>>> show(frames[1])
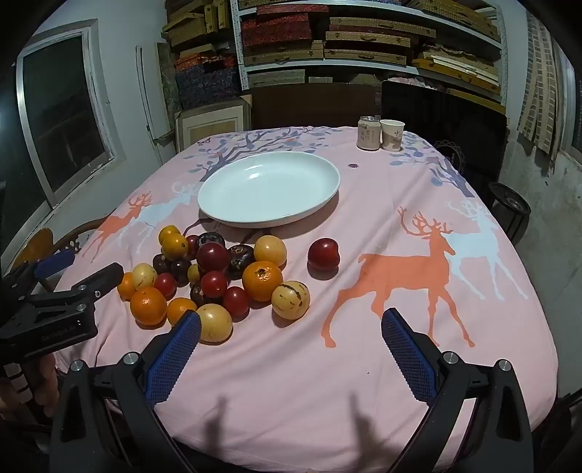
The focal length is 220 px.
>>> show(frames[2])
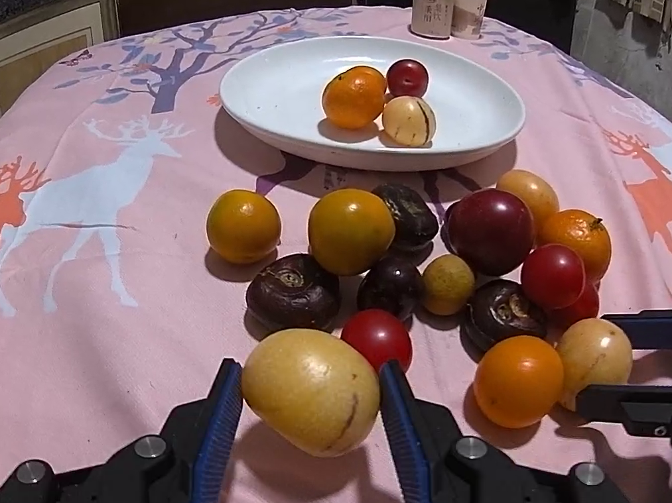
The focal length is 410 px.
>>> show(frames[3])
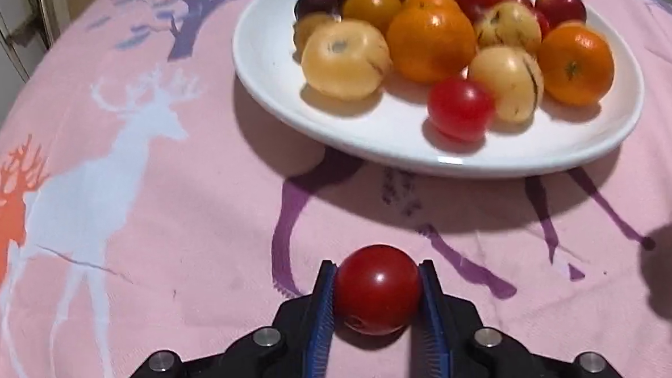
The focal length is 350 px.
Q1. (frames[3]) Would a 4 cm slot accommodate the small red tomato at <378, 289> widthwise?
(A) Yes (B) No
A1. (A)

